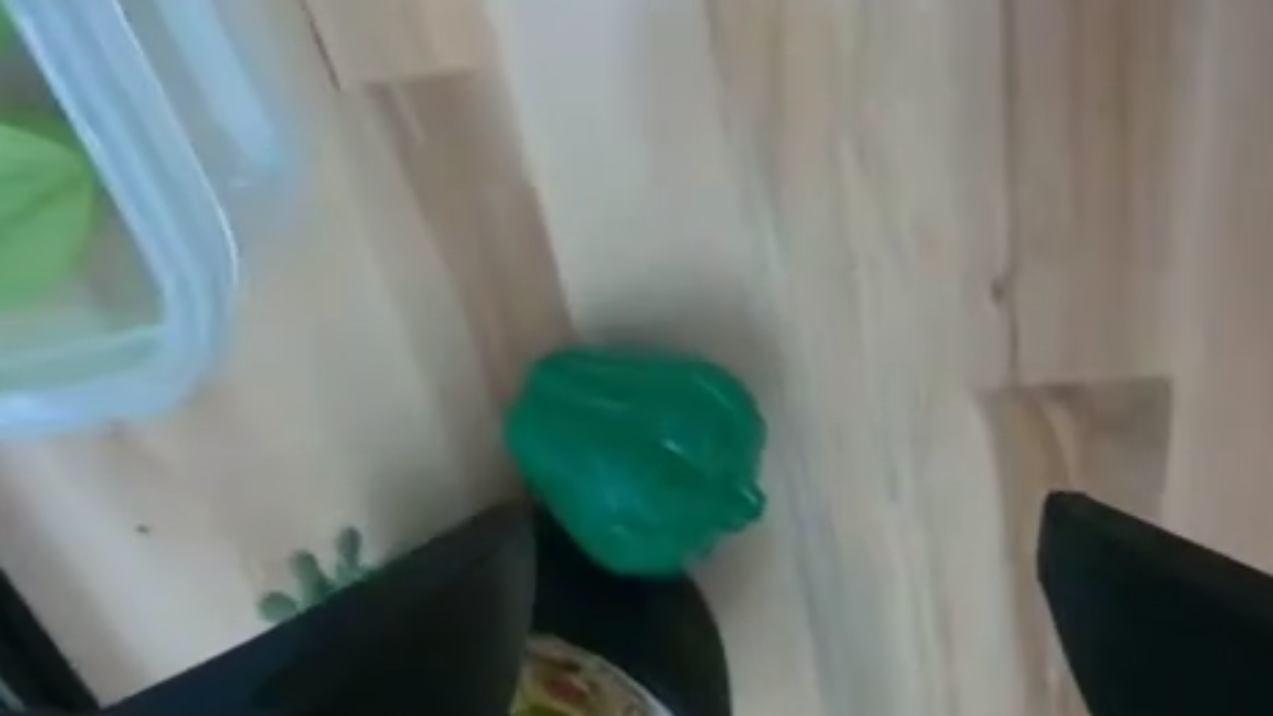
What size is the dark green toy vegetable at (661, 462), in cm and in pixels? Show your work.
Physical size: about 5.2 cm
Edge pixels: (517, 462), (758, 462)
Size in the image = 758 - 517 = 241 px
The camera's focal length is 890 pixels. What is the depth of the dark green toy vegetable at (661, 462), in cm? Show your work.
Distance = focal length * physical size / size in the image = 890 * 5.2 / 241 = 19.2 cm
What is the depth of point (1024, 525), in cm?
21.5
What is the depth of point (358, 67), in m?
0.186
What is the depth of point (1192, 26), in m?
0.155
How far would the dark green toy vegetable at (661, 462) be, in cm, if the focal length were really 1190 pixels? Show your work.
Distance = focal length * physical size / size in the image = 1190 * 5.2 / 241 = 25.7 cm
